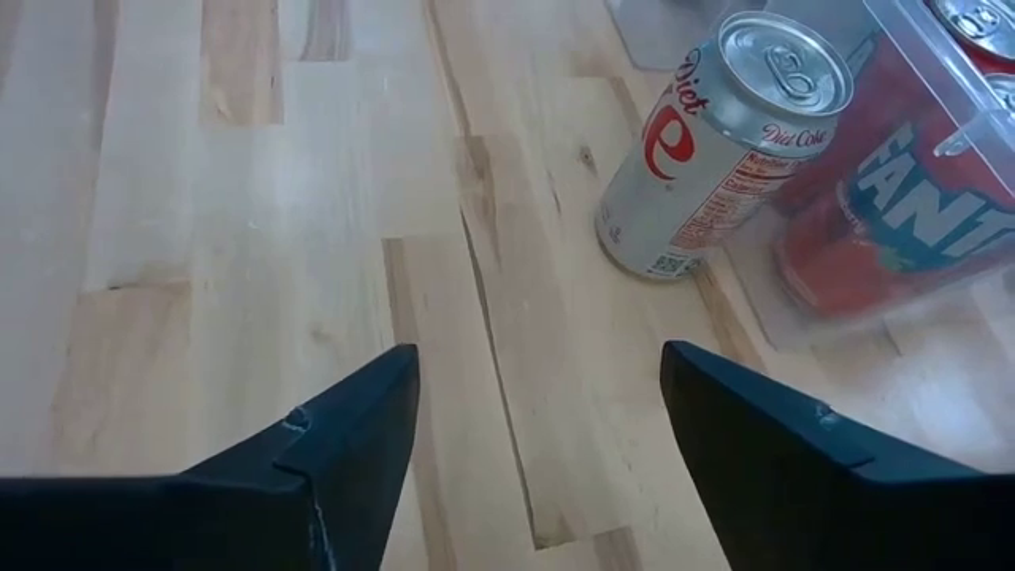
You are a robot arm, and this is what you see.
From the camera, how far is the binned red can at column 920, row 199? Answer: 21.3 cm
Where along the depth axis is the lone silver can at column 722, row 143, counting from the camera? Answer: 19.5 cm
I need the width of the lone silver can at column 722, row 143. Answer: 6.3 cm
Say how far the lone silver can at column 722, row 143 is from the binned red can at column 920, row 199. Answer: 9.5 cm
